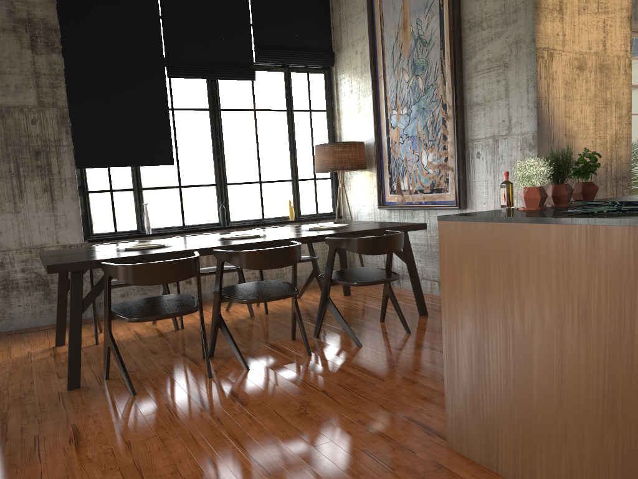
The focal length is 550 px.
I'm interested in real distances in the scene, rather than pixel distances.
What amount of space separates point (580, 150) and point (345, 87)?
3.76 meters

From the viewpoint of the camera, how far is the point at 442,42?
20.7 ft

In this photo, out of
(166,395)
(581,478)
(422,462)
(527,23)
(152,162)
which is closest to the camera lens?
(581,478)

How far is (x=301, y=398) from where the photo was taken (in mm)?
3861

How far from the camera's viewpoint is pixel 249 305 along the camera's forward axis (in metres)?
6.54

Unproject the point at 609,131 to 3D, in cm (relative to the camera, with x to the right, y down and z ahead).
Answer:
(312, -134, 592)

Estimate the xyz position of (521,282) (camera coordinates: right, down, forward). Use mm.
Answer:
(893, 112, 2433)

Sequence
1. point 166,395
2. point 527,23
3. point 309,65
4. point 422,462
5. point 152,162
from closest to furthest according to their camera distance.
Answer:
point 422,462 → point 166,395 → point 527,23 → point 152,162 → point 309,65

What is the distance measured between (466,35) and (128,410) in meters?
5.07

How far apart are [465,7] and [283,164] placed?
3.38 metres

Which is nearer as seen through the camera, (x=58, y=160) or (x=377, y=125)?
(x=58, y=160)

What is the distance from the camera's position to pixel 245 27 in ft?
25.4

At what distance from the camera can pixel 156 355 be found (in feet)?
16.9

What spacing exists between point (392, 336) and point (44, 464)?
3.14 m

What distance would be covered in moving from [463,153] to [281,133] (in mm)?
3027

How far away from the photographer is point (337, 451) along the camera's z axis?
3.05 meters

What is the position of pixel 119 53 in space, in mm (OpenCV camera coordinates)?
(-2527, -2571, 6988)

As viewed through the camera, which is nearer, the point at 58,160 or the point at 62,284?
the point at 62,284

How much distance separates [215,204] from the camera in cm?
782

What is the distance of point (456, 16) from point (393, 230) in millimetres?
2487

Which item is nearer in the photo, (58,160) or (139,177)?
(58,160)

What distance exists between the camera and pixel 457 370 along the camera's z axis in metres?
2.87

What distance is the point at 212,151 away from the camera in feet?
25.4
